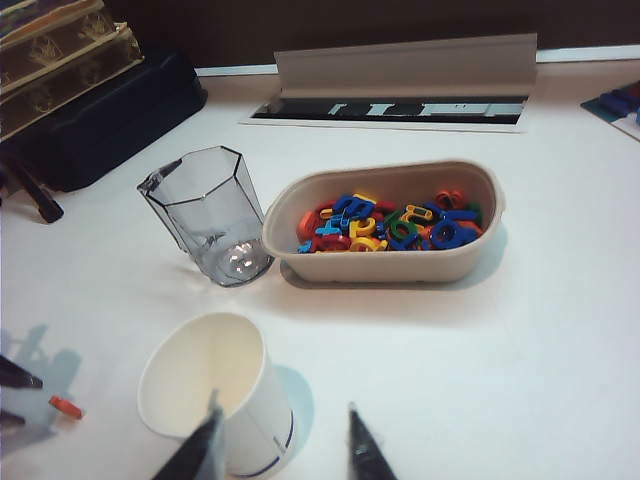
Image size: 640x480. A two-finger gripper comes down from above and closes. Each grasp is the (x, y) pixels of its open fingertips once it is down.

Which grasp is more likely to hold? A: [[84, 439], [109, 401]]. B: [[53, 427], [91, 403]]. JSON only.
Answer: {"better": "B", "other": "misses"}

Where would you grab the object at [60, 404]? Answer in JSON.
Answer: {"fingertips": [[58, 430], [83, 394]]}

